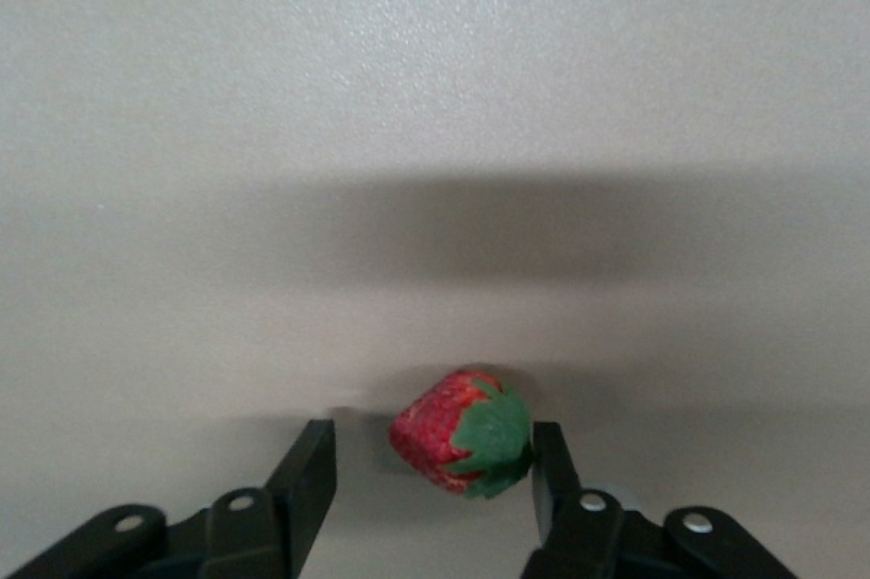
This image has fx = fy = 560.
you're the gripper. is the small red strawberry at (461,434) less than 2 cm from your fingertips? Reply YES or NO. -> NO.
